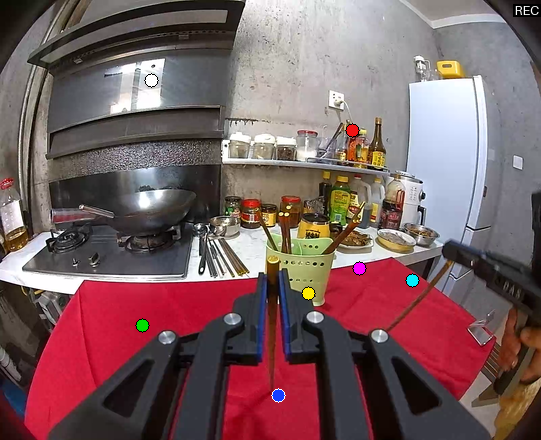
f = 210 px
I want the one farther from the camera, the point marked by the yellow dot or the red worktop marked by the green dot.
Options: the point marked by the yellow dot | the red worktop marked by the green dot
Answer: the point marked by the yellow dot
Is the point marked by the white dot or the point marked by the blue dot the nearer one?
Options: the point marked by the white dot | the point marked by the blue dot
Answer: the point marked by the blue dot
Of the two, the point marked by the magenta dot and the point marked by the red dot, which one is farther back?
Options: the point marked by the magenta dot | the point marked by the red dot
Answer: the point marked by the red dot
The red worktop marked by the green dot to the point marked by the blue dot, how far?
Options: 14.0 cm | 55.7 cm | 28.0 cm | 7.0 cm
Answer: 28.0 cm
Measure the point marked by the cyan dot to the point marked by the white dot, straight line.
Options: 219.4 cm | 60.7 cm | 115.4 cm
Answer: 115.4 cm
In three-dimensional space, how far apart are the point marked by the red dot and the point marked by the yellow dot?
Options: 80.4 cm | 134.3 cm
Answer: 80.4 cm
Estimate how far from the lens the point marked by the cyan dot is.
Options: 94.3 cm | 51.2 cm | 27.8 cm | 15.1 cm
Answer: 51.2 cm
